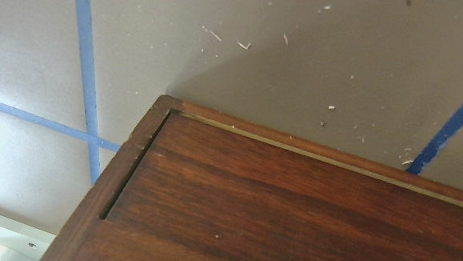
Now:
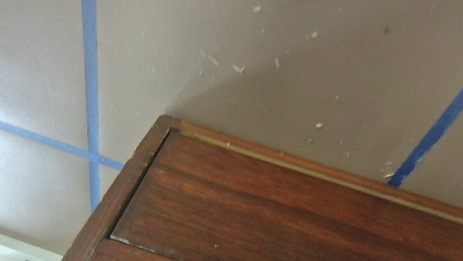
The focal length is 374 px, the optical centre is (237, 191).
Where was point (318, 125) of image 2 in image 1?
[331, 107]
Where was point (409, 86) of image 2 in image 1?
[434, 62]
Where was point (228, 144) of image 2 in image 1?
[232, 127]
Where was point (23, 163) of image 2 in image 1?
[21, 145]
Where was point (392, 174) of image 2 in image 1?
[411, 160]
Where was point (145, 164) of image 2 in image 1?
[141, 147]
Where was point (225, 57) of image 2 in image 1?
[230, 29]
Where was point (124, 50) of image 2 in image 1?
[120, 22]
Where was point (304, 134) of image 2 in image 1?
[315, 115]
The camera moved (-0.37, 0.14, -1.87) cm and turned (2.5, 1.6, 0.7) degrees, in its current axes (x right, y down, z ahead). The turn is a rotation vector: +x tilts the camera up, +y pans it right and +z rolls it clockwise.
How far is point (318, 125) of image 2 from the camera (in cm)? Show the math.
In image 1: (331, 107)
Lens distortion: small
Corrected for the turn = (331, 107) rotated by (-2.5, -1.6, -0.7) degrees = (318, 123)
Shift in y = 123 - 125 = -2 px, too small to triangulate
Estimated depth ~ 25.9 cm
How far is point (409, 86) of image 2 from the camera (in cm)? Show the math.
In image 1: (434, 62)
Lens distortion: small
Corrected for the turn = (434, 62) rotated by (-2.5, -1.6, -0.7) degrees = (417, 79)
Shift in x = 417 - 409 = 8 px, too small to triangulate
Estimated depth ~ 22.6 cm
